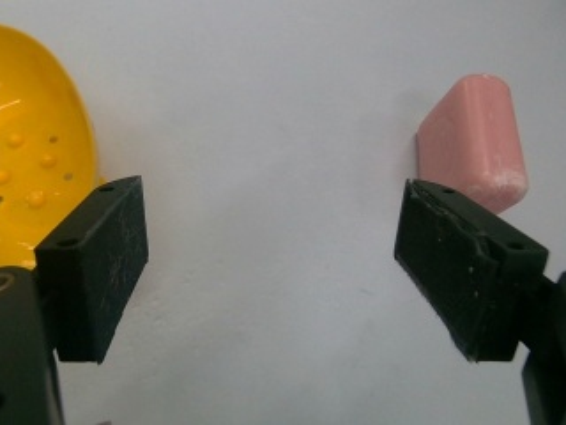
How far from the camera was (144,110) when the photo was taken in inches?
8.81

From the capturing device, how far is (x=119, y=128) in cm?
21.5

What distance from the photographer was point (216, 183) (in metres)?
0.212

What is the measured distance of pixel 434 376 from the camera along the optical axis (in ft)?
0.630

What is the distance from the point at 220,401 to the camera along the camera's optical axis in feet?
0.543

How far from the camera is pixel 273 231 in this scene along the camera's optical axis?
0.207 m

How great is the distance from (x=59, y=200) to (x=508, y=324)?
170 mm

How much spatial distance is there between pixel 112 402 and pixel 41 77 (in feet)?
0.509

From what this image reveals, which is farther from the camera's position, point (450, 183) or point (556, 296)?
point (450, 183)

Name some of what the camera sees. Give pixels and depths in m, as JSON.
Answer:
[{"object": "bar", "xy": [471, 140], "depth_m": 0.199}]

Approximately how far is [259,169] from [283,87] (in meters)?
0.068

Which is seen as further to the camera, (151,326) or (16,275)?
(151,326)

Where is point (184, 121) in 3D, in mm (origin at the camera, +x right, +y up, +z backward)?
(-59, 55, -227)

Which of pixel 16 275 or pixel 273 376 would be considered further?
pixel 273 376

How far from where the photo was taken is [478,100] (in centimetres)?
20.8

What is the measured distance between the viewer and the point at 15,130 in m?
0.174

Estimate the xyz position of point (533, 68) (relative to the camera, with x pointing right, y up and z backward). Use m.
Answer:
(0.193, 0.112, -0.315)

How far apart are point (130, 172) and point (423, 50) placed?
23.5 cm
